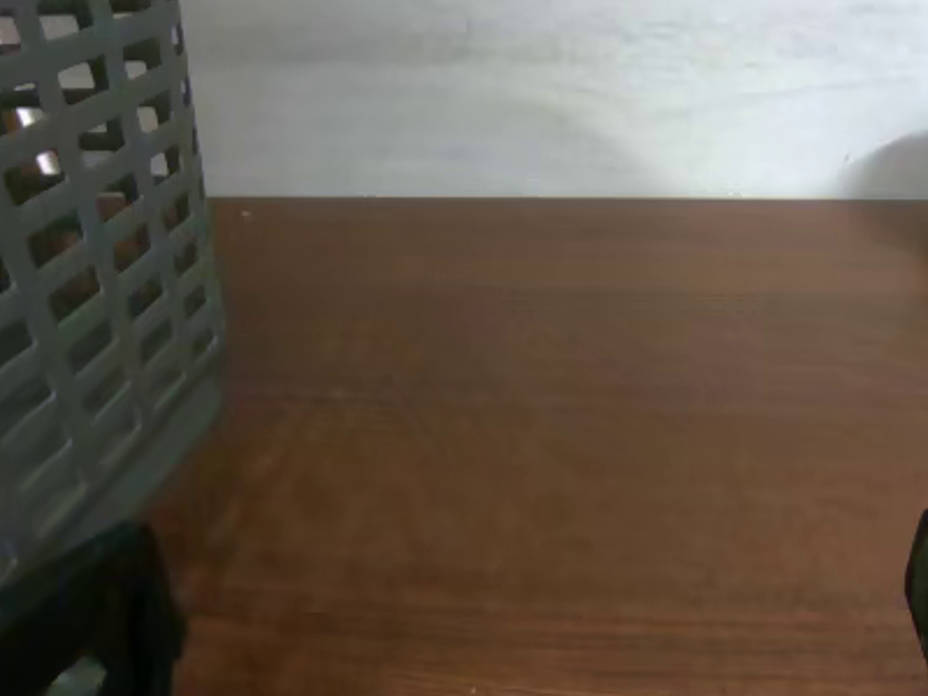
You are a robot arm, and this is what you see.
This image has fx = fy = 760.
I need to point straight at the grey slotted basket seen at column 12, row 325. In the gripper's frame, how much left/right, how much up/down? left: 18.8 centimeters and down: 5.6 centimeters
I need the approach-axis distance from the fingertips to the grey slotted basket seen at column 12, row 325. 16.0 centimeters
